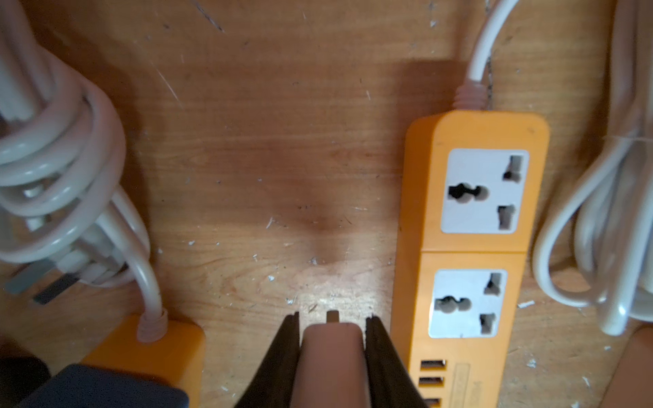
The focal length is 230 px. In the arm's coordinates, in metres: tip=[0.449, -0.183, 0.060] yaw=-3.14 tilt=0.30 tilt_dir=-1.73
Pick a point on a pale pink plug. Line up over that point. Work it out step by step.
Pale pink plug: at (333, 357)
Going straight down, the gripper lands at: (326, 275)
Gap right in the image ≈ 0.000 m
Gap up in the image ≈ 0.006 m (measured parallel to the ground, though from here the point appears below the landing spot)
Image right, in the arm's axes = (cos(yaw), sin(yaw)) = (cos(-3.14), sin(-3.14)) = (-1.000, -0.002)
Image up, in the arm's axes = (-sin(yaw), cos(yaw)) = (0.002, -1.000)
Move = gap right × image right + gap up × image up = 0.000 × (-1.000, -0.002) + 0.006 × (0.002, -1.000) = (0.000, -0.006) m
Target = tip + move = (0.449, -0.183) + (0.000, -0.006) = (0.449, -0.189) m
Length of the move = √(0.000² + (-0.006)²) = 0.006 m
Already lined up (within 0.02 m)? 0.006 < 0.02, so yes
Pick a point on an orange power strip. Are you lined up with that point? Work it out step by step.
Orange power strip: at (470, 230)
Going straight down, the gripper lands at: (326, 275)
Gap right in the image ≈ 0.063 m
Gap up in the image ≈ 0.035 m
Image right, in the arm's axes = (cos(yaw), sin(yaw)) = (cos(-3.14), sin(-3.14)) = (-1.000, -0.002)
Image up, in the arm's axes = (-sin(yaw), cos(yaw)) = (0.002, -1.000)
Move = gap right × image right + gap up × image up = 0.063 × (-1.000, -0.002) + 0.035 × (0.002, -1.000) = (-0.063, -0.035) m
Target = tip + move = (0.449, -0.183) + (-0.063, -0.035) = (0.386, -0.218) m
Length of the move = √((-0.063)² + (-0.035)²) = 0.072 m
Lined up (within 0.02 m)? 0.072 ≥ 0.02, so no
